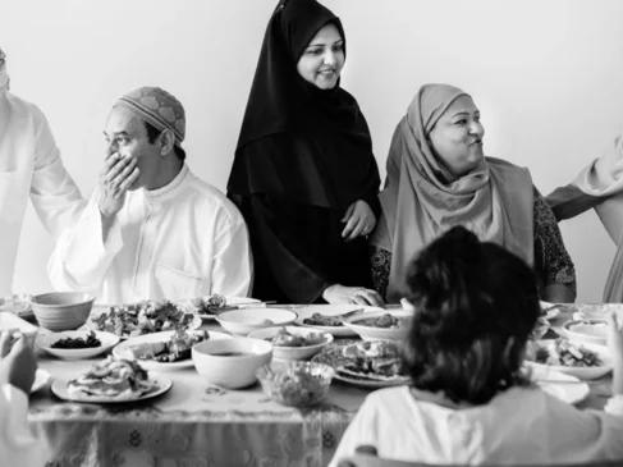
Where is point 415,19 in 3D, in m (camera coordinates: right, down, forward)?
(0.54, -1.10, 3.80)

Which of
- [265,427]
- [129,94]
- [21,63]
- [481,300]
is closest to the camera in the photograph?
[481,300]

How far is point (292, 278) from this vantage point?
8.94 feet

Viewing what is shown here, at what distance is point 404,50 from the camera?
383 cm

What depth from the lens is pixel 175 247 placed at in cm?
260

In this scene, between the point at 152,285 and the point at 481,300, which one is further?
the point at 152,285

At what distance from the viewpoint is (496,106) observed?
385cm

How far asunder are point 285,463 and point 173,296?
1.34 metres

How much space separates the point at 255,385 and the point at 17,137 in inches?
74.1

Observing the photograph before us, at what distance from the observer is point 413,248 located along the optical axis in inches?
109

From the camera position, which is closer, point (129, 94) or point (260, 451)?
point (260, 451)

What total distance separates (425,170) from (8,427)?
81.1 inches

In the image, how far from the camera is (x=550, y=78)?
12.6 feet

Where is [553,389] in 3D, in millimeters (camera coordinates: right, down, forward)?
(452, 292, 1383)

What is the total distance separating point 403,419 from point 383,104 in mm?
2941

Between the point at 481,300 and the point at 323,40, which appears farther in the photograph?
the point at 323,40

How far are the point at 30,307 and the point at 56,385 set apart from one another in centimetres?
67

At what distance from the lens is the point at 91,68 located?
351 centimetres

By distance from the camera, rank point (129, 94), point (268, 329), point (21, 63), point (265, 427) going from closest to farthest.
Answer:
1. point (265, 427)
2. point (268, 329)
3. point (129, 94)
4. point (21, 63)

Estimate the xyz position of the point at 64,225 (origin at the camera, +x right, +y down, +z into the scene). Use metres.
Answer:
(-0.97, -0.03, 2.86)

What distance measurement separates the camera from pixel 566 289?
2.77m

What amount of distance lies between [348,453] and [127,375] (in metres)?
0.47

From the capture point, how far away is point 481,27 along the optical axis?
380 cm
